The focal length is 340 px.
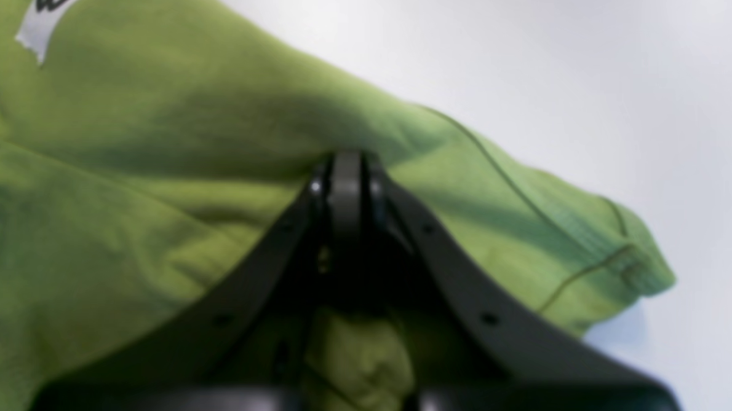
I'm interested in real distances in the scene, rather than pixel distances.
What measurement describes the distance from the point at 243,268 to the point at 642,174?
0.134m

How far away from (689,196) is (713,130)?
0.026 m

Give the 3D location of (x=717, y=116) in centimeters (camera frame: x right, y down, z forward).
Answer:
(12.7, -3.2, 12.3)

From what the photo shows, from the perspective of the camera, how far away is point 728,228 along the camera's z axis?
120 mm

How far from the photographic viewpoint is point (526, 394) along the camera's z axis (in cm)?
3.8

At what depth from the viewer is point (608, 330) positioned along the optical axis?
0.367 feet

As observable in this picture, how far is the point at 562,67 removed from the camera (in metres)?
0.121

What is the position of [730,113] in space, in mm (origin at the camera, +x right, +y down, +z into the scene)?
(133, -33, 123)

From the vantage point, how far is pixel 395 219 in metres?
0.090

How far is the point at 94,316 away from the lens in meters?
0.111

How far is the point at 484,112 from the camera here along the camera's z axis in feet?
0.387

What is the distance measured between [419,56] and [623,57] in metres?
0.074

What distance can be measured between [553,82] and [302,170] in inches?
3.69

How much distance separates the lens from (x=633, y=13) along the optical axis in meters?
0.124

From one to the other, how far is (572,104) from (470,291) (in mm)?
93

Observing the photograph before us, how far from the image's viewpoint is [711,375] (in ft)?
0.380

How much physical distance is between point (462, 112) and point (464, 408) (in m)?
0.100

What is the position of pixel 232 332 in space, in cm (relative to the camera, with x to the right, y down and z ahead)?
(-2.2, 2.1, 5.4)
